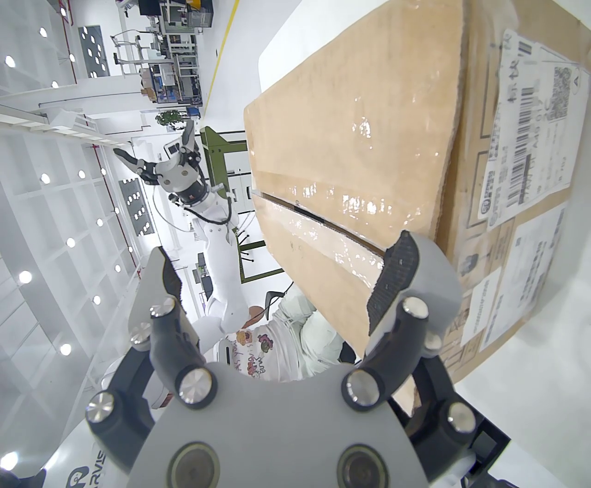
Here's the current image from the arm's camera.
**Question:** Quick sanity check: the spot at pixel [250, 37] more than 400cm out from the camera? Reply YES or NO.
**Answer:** NO.

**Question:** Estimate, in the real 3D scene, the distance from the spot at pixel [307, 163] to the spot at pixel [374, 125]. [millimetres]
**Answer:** approx 76mm

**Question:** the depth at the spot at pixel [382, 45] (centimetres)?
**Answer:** The depth is 8.9cm.

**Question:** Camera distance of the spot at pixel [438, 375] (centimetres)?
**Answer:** Roughly 6.8cm from the viewpoint.

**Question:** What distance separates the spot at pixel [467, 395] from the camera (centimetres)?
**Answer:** Maybe 27.1cm.

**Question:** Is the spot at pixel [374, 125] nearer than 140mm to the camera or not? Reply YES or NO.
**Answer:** YES.

